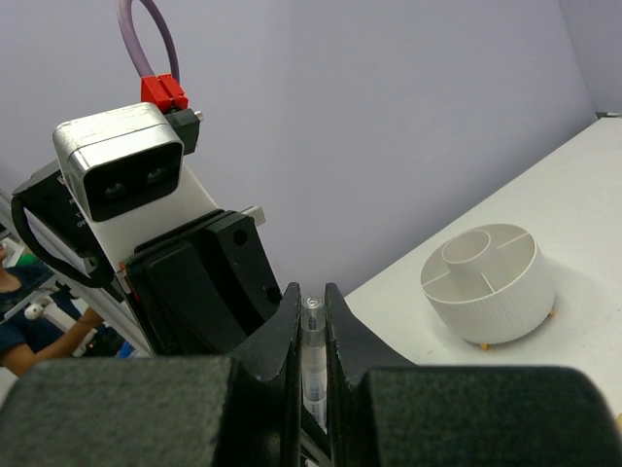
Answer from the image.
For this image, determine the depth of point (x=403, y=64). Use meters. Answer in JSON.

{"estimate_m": 0.705}

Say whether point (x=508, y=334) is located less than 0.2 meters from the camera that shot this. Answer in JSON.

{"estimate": false}

